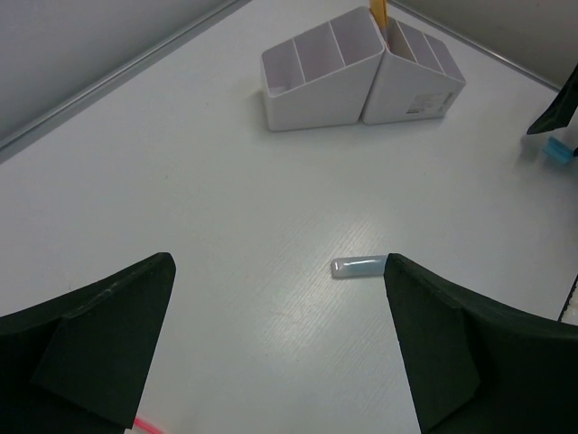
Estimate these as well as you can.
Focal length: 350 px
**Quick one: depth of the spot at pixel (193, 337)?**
The spot at pixel (193, 337) sits about 39.4 cm away.

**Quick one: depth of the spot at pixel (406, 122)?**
The spot at pixel (406, 122) sits about 55.8 cm away.

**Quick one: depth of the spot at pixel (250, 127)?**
The spot at pixel (250, 127) sits about 53.1 cm away.

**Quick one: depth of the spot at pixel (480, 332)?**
The spot at pixel (480, 332) sits about 7.5 cm away.

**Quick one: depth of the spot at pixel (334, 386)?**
The spot at pixel (334, 386) sits about 38.2 cm away.

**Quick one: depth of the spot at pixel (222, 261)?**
The spot at pixel (222, 261) sits about 43.5 cm away.

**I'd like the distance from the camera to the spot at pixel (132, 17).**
Its depth is about 57.3 cm.

